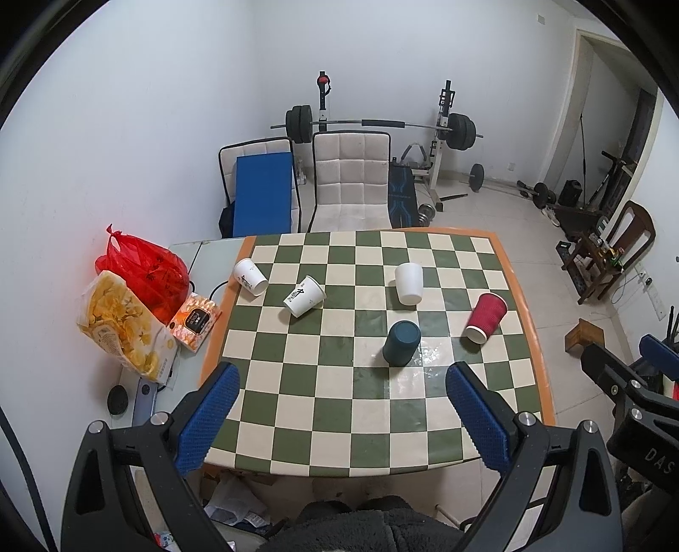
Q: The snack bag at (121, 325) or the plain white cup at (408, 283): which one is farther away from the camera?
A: plain white cup
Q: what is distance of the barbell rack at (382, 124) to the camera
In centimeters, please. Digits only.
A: 168
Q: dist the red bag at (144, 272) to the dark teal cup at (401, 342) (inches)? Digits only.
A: 25
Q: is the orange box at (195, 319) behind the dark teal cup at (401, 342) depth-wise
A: yes
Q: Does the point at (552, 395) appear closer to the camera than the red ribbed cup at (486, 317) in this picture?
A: no
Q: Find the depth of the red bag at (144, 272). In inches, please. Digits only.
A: 21
